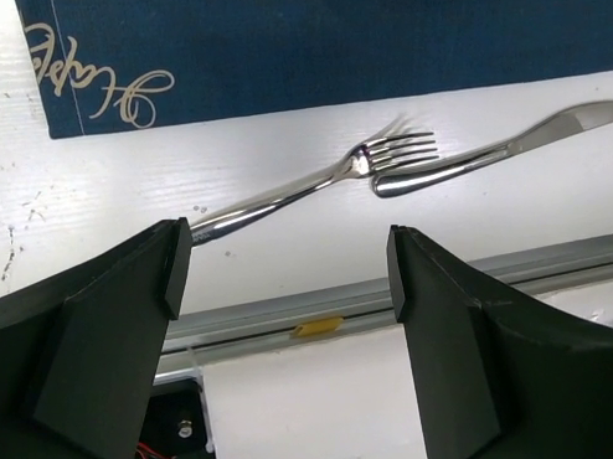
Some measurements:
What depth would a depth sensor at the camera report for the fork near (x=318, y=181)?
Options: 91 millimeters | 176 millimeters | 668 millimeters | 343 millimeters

343 millimeters

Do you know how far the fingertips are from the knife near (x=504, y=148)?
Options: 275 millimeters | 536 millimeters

275 millimeters

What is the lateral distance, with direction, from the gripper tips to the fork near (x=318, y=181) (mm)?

right: 14 millimeters

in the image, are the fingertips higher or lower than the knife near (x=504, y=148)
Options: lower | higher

lower

